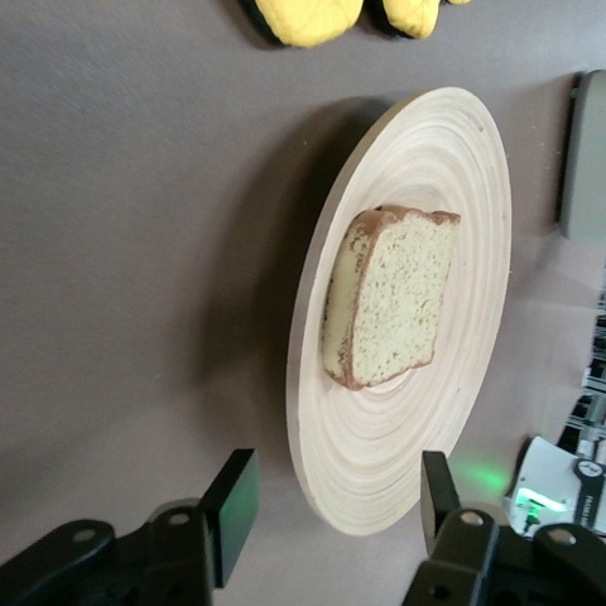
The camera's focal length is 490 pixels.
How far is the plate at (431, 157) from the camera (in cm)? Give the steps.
Physical size ≈ 27.5 cm
Edge pixels: (346, 533), (449, 88)
Size in the image = √((449 - 346)² + (533 - 88)²) = 457 px
Depth = focal length × physical size / size in the image = 490 × 27.5 / 457 = 29.5 cm
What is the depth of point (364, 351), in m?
0.27
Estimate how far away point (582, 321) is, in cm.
123.5
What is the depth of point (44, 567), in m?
0.10
